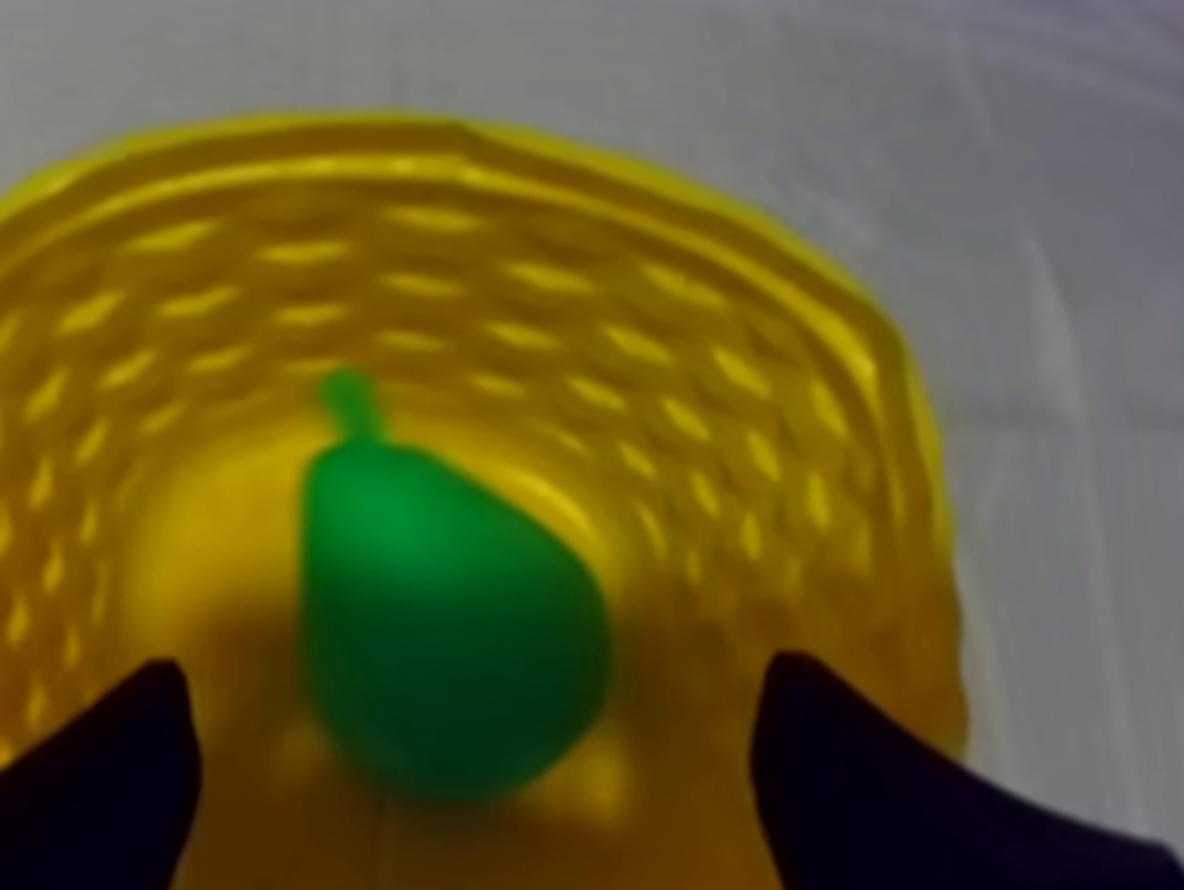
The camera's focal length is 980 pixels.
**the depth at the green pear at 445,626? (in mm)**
Roughly 224 mm from the viewpoint.

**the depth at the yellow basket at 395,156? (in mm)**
Roughly 163 mm from the viewpoint.

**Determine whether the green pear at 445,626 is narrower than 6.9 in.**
yes

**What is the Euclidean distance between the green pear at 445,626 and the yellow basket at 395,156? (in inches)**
Just about 4.3 in.

